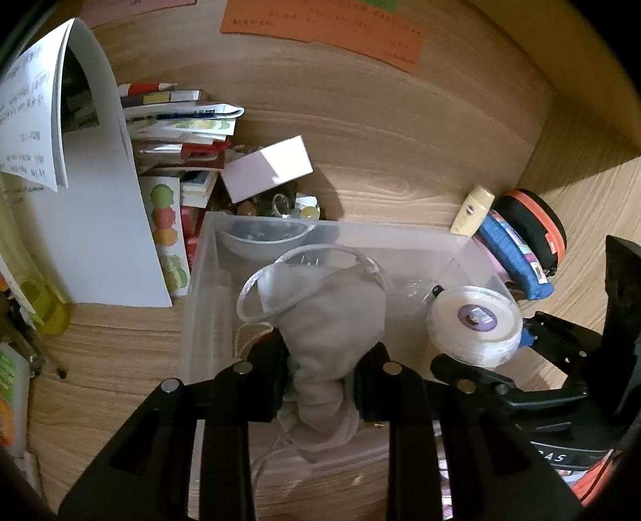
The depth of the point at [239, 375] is three inches.
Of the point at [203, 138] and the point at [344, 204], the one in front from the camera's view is the point at [203, 138].
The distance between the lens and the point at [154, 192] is five inches.
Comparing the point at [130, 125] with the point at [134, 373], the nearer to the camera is the point at [130, 125].
